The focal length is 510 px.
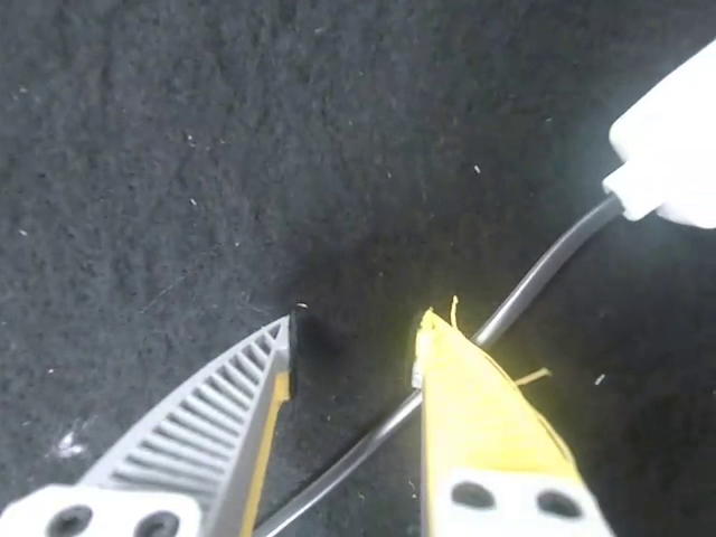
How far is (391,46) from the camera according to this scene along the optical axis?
0.383 ft

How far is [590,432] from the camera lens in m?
0.132

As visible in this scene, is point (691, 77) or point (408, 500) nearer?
point (691, 77)

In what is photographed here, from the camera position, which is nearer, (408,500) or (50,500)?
(50,500)

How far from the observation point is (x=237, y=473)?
0.081m

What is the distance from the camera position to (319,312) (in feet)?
0.414

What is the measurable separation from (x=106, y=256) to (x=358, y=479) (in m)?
0.085

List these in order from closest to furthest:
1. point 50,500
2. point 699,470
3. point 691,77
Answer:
point 50,500, point 691,77, point 699,470

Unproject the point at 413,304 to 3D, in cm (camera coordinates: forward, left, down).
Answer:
(12.6, -1.7, 1.1)

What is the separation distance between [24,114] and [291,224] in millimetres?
66

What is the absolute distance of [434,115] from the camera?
0.119 metres

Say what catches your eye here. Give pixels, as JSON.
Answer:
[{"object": "black cable", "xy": [526, 291]}]

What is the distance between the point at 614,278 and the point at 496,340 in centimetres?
3.3

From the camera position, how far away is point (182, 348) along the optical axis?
0.127 meters

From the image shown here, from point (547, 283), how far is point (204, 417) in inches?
3.39

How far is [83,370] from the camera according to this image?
5.02 inches

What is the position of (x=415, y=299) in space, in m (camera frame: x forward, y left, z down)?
(0.126, -0.017, 0.009)

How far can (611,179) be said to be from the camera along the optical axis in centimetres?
11.7
